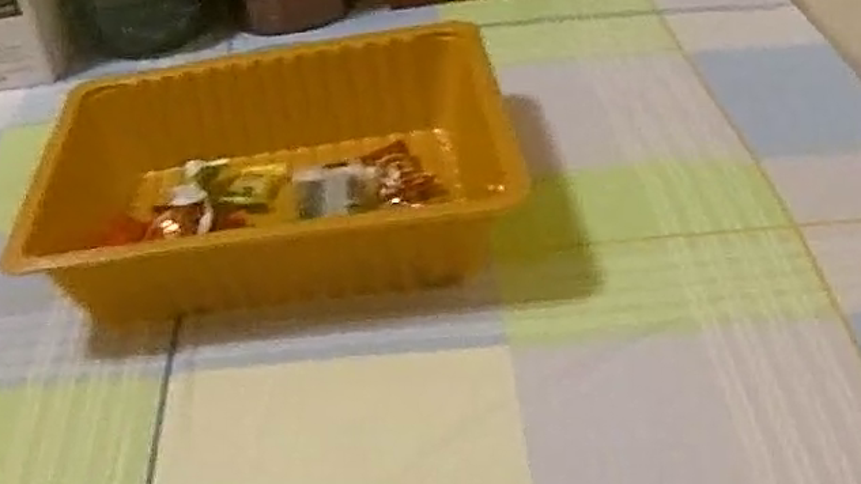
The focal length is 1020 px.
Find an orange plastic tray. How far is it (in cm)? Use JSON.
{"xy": [301, 104], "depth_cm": 65.5}
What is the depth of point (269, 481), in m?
0.451
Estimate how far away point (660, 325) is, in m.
0.490
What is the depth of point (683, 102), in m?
0.646
